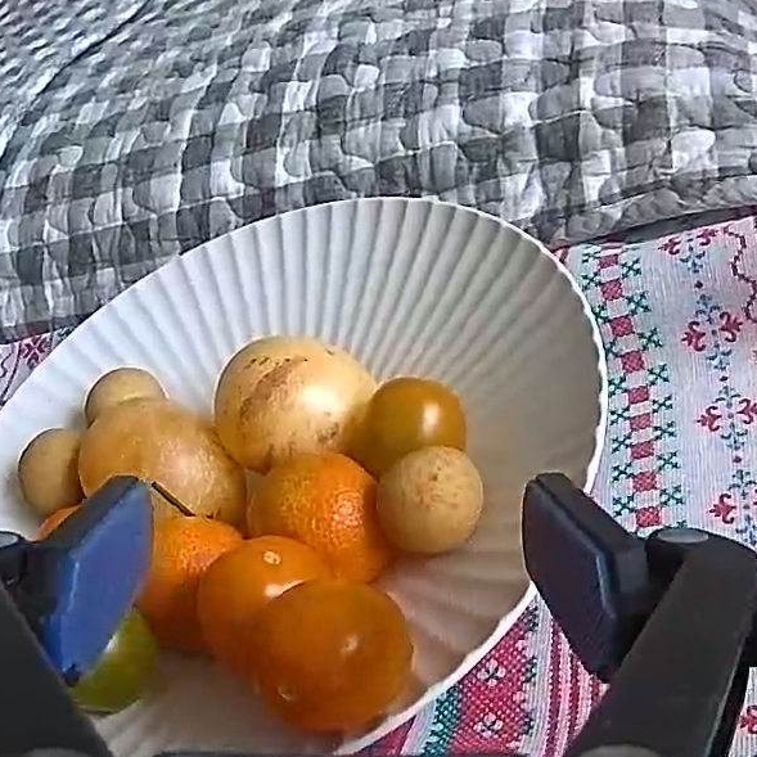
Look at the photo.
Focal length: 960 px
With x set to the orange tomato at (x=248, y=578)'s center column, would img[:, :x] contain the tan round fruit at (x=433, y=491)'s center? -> no
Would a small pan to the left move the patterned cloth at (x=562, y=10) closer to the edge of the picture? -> yes
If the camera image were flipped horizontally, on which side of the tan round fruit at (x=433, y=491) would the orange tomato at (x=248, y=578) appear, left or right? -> right
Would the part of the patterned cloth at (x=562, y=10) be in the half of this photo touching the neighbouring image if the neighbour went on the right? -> yes
